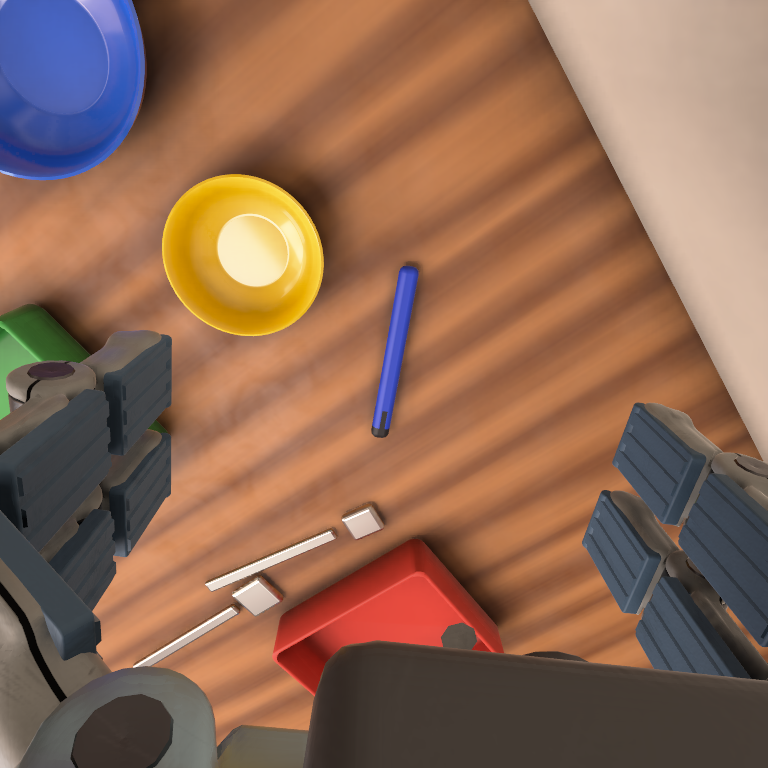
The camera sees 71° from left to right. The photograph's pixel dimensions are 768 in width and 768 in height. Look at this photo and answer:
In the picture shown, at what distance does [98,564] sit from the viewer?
11.1cm

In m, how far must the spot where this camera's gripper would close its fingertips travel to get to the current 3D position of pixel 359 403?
0.271

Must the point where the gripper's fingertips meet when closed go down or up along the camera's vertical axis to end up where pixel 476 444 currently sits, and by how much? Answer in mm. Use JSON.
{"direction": "down", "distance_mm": 31}

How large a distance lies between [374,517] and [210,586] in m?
0.165

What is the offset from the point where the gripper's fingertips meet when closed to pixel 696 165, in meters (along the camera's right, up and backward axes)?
(0.146, 0.122, -0.110)

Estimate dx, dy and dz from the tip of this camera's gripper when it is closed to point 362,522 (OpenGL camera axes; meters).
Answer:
(-0.021, -0.099, -0.305)

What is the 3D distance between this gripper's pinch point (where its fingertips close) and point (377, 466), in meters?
0.297

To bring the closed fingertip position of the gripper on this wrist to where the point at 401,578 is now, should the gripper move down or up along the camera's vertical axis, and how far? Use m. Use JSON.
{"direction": "down", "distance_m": 0.138}

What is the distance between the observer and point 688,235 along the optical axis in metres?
0.314

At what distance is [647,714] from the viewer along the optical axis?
0.030 m

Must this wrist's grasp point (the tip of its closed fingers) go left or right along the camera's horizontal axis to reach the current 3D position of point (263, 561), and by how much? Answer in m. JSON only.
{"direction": "left", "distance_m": 0.108}

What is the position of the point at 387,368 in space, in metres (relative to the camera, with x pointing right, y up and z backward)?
(0.003, 0.011, -0.397)

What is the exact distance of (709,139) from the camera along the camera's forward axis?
0.236 m

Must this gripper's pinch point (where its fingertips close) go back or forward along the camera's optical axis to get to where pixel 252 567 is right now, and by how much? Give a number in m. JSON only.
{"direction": "forward", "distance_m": 0.326}

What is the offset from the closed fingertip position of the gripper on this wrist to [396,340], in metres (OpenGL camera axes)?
(0.006, 0.049, -0.239)

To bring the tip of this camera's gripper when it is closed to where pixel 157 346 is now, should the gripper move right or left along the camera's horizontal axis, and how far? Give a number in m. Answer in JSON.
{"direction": "left", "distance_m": 0.056}

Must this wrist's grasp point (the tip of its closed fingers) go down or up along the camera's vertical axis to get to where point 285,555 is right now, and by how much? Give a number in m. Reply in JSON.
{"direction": "down", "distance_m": 0.132}

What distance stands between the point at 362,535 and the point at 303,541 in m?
0.052

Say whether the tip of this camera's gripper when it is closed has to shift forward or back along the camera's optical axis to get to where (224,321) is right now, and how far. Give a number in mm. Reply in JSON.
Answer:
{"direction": "forward", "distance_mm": 211}
